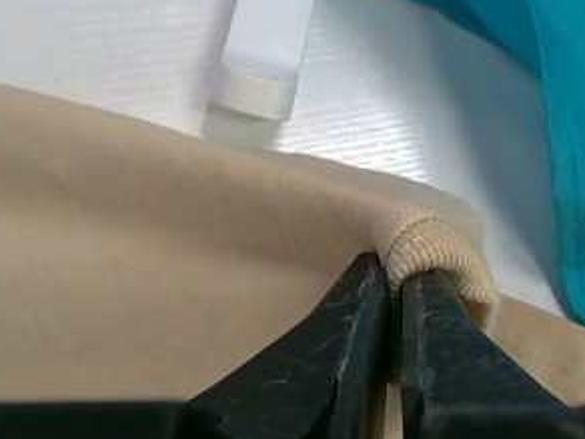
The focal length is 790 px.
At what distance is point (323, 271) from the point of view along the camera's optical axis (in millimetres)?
198

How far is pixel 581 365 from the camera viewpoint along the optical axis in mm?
281

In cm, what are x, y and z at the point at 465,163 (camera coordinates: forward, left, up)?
(31.8, -7.2, 2.3)

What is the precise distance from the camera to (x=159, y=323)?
217mm

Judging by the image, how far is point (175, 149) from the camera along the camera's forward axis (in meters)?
0.209

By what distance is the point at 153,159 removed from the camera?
0.688 feet

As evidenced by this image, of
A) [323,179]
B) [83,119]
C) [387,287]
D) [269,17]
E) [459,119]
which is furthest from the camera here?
[459,119]

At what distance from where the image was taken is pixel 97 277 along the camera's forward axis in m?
0.221

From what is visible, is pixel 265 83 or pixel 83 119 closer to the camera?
pixel 83 119

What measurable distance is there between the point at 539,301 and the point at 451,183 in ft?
0.195

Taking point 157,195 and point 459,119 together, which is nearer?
point 157,195

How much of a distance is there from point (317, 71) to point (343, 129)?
0.027 meters

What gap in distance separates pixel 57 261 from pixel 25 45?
109 millimetres

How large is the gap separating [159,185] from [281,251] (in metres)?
0.036

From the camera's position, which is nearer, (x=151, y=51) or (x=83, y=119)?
(x=83, y=119)

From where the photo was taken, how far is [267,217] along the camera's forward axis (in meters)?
0.202

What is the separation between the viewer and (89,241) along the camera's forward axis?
0.220m

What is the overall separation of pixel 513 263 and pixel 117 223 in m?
0.163

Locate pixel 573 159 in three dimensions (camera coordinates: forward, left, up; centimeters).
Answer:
(27.5, -10.3, 2.2)

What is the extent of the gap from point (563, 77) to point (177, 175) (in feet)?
0.498

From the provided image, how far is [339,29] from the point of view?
0.326 metres

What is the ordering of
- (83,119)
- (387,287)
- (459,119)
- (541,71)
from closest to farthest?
(387,287), (83,119), (541,71), (459,119)

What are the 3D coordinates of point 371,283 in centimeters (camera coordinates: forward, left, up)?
(12.6, -1.3, -1.0)
